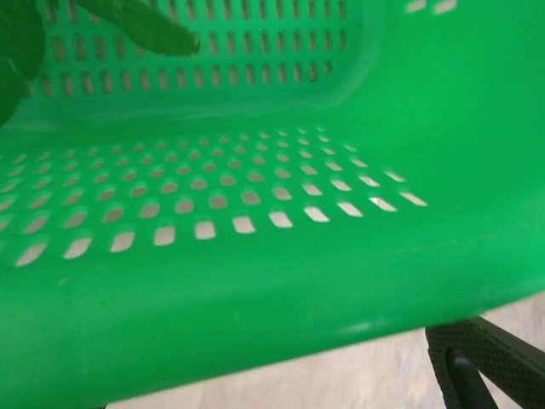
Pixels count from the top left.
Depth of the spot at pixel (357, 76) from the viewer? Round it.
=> 14 centimetres or so.
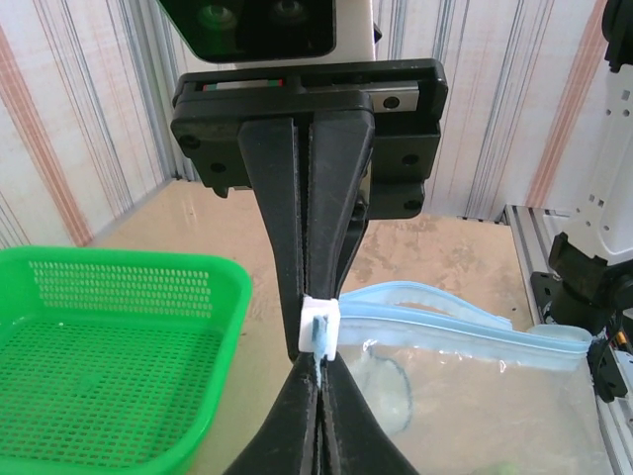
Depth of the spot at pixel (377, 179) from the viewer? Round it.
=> 16 centimetres or so.
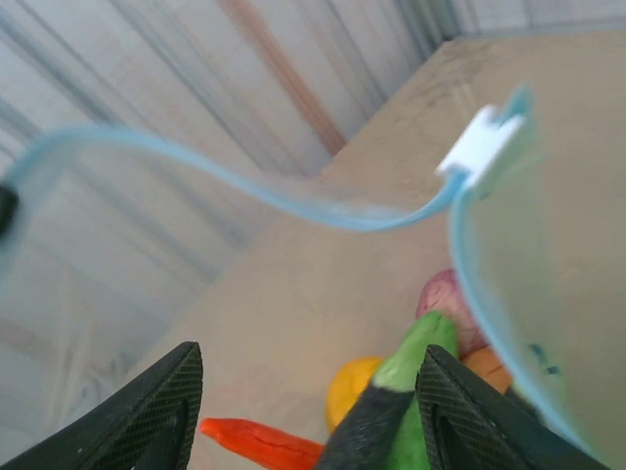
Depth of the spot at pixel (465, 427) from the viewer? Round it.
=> 7 centimetres or so.
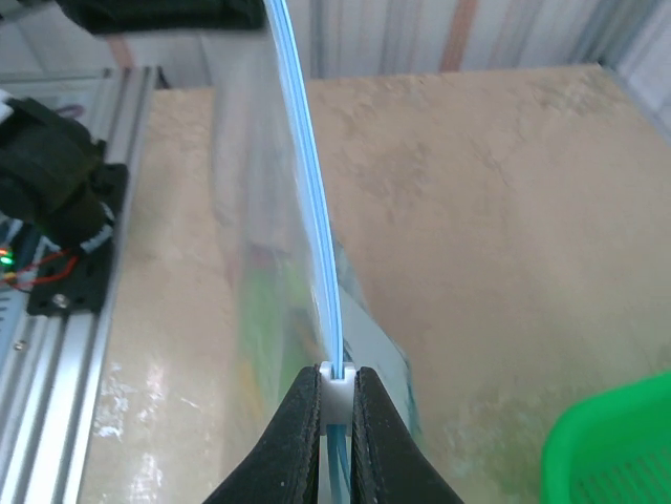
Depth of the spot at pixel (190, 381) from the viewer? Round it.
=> 37 centimetres or so.
